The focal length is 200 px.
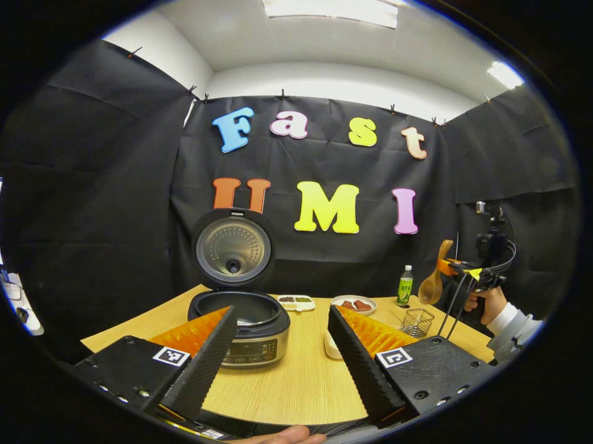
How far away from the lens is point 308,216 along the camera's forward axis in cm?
108.5

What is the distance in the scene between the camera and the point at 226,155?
1.092m

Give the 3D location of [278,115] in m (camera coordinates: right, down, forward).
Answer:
(-0.111, -0.798, 1.113)

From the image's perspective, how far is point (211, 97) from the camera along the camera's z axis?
1207mm

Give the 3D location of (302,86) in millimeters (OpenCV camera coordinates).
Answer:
(63, -1299, 1290)

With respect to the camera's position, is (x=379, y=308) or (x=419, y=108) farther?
(x=419, y=108)

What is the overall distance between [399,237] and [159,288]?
57.95 inches

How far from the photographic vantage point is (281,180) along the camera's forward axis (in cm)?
109.7

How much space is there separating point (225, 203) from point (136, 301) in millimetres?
855

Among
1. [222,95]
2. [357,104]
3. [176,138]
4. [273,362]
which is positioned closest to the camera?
[273,362]

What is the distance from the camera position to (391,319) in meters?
0.634

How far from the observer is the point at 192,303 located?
1.367 ft

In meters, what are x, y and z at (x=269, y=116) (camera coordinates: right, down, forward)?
(-0.176, -0.791, 1.115)

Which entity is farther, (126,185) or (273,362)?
(126,185)

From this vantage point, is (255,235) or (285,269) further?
(285,269)

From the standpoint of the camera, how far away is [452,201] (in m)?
1.047

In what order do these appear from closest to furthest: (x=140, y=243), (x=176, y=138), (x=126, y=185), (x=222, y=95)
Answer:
(x=126, y=185)
(x=140, y=243)
(x=176, y=138)
(x=222, y=95)

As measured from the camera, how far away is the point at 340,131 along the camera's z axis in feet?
3.662

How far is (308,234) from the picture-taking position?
3.523 feet

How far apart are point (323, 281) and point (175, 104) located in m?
1.577

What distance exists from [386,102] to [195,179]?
60.89 inches

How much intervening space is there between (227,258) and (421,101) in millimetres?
2165

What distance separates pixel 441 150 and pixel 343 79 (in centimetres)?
109.6
